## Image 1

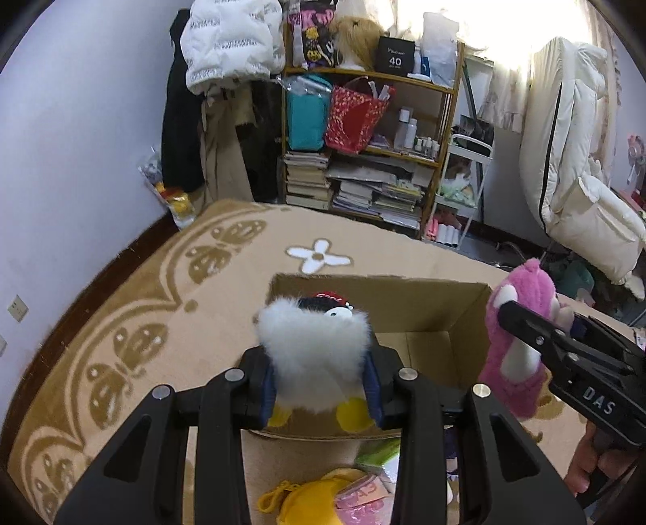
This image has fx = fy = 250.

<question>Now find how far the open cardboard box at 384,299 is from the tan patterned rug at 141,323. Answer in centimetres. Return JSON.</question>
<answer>{"estimate_cm": 35.6}</answer>
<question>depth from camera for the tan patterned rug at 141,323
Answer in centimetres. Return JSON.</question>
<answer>{"estimate_cm": 31.0}</answer>
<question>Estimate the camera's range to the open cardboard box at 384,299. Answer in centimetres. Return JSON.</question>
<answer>{"estimate_cm": 25.8}</answer>
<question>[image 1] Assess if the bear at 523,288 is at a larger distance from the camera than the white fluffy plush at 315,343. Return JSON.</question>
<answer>{"estimate": true}</answer>
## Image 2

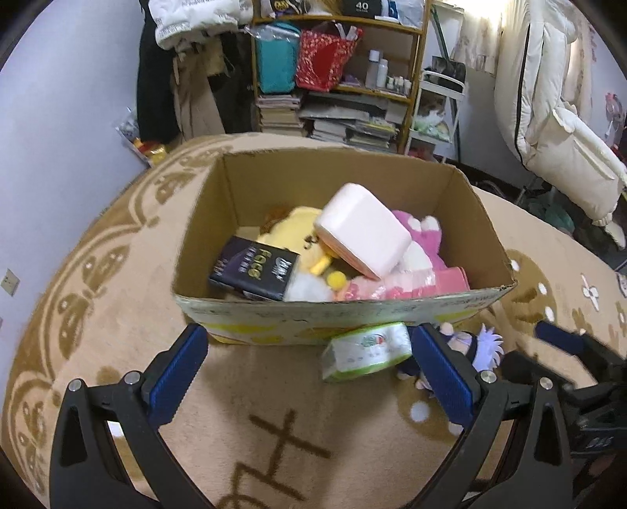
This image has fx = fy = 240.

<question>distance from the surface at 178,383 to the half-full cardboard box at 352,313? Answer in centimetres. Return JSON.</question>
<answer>{"estimate_cm": 9.8}</answer>
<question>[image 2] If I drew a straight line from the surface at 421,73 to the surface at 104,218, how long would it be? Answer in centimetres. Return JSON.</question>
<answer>{"estimate_cm": 108.5}</answer>
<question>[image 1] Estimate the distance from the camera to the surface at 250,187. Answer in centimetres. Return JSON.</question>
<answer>{"estimate_cm": 108.8}</answer>
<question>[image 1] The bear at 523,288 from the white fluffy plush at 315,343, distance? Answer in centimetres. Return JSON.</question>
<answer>{"estimate_cm": 14.2}</answer>
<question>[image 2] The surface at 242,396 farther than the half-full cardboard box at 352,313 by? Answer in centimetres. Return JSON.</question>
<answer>{"estimate_cm": 4.9}</answer>
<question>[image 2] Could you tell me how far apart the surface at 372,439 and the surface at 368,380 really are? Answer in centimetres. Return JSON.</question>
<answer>{"estimate_cm": 5.8}</answer>
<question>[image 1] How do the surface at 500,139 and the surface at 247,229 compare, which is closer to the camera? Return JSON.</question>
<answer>{"estimate": "surface at 247,229"}</answer>
